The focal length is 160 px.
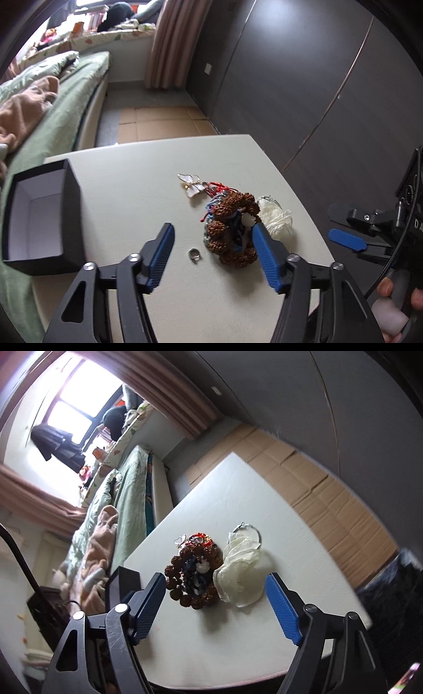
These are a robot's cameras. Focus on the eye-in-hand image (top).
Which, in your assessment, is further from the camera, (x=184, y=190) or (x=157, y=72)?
(x=157, y=72)

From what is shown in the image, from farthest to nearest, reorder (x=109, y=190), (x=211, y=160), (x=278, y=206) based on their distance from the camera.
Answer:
(x=211, y=160)
(x=278, y=206)
(x=109, y=190)

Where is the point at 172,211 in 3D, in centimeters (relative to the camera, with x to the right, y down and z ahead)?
(-5.1, 3.5, 20.1)

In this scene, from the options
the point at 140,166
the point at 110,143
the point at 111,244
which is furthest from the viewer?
the point at 110,143

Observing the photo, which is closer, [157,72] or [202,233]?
[202,233]

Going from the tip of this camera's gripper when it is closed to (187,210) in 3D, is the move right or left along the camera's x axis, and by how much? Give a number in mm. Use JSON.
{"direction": "left", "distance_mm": 33}

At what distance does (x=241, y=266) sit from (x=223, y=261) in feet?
0.123

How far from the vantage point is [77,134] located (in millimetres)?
404

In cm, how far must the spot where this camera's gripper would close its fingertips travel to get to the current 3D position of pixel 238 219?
6.6

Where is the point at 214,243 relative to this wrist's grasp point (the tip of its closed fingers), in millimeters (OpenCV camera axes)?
(2, 25, 21)

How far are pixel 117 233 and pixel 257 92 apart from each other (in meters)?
0.855

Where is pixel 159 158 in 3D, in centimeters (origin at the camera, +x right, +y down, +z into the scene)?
(-8.5, -4.1, 24.8)

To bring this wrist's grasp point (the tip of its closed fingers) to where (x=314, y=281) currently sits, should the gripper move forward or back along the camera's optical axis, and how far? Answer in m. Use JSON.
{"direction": "back", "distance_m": 0.072}

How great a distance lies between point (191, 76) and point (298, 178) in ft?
4.654

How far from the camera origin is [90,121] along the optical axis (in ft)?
1.797

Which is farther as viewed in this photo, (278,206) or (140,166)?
(278,206)

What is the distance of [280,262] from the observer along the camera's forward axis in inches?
2.79

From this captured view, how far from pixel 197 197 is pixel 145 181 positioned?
7.8 cm

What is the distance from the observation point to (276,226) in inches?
7.59

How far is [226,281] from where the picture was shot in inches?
6.40

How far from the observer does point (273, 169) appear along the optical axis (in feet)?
1.013

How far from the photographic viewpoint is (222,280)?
0.531 ft

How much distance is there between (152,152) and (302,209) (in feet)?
0.920

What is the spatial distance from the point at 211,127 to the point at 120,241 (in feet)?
3.687

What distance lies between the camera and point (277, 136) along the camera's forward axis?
2.277ft

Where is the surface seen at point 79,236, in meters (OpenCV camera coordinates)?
(-0.147, 0.059, 0.128)

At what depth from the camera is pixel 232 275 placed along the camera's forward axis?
0.168 metres
